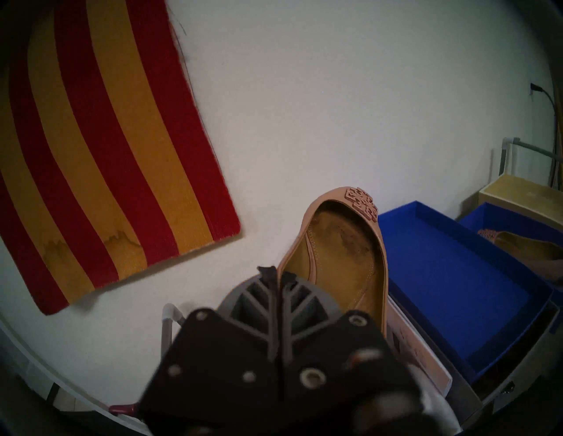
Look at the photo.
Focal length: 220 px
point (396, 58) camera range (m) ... 0.305
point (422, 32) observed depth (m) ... 0.298
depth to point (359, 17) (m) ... 0.262
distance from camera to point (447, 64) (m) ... 0.338
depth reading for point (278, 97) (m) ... 0.278
